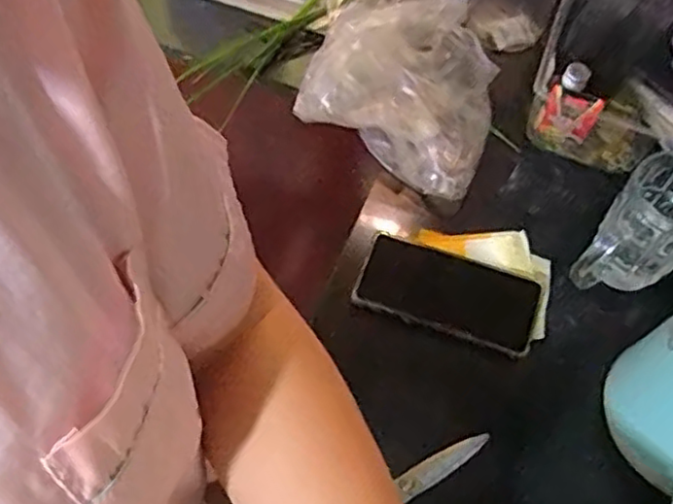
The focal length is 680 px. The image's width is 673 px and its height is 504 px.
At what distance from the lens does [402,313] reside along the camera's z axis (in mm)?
605

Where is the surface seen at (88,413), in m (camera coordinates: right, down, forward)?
(-0.077, 0.050, 0.202)

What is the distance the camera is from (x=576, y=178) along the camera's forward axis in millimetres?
733

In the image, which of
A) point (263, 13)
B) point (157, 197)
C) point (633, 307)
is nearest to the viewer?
point (157, 197)

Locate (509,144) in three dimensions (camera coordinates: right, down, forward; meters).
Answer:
(0.179, -0.111, 0.738)

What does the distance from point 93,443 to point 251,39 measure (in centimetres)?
68.5

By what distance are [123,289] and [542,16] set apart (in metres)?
0.697

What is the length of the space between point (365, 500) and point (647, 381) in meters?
0.319

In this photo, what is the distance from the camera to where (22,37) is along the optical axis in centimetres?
19.3

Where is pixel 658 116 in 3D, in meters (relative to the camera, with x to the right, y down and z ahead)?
(0.298, -0.124, 0.664)

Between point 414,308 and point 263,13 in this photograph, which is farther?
point 263,13

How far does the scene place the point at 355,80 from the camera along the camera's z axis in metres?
0.719

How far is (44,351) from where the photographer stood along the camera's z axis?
7.61 inches

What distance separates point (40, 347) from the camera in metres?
0.193

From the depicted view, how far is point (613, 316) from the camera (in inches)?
27.31

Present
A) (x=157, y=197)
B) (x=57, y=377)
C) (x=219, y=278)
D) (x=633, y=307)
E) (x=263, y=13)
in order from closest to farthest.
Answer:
1. (x=57, y=377)
2. (x=157, y=197)
3. (x=219, y=278)
4. (x=633, y=307)
5. (x=263, y=13)

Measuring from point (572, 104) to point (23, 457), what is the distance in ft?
1.998

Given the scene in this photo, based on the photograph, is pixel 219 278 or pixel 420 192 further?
pixel 420 192

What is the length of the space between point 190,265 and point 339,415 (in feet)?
0.355

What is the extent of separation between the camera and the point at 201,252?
28.6 cm

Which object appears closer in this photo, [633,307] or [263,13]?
[633,307]

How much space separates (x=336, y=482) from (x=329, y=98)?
473 mm

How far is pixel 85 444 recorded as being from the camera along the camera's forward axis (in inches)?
7.71
